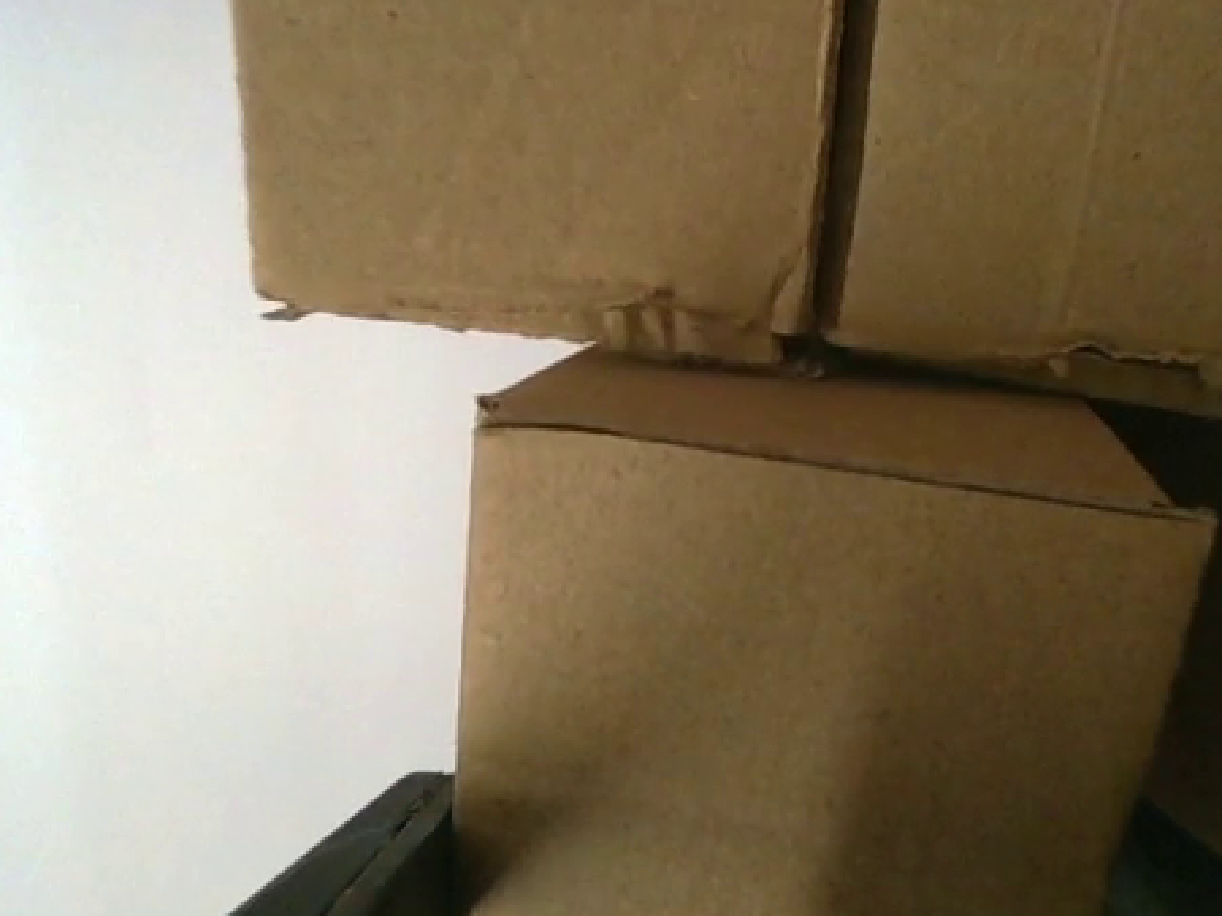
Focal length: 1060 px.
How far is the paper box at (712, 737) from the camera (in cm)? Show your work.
Real span: about 4.9 cm
Opposite edges: (463, 723), (1144, 762)
Span in pixels = sqrt((1144 - 463)^2 + (762 - 723)^2) = 682 px
Distance from the camera = focal length * real span / span in pixels = 1060 * 4.9 / 682 = 7.6 cm
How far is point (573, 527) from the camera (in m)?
0.07
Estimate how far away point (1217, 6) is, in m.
0.08
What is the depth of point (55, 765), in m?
0.49
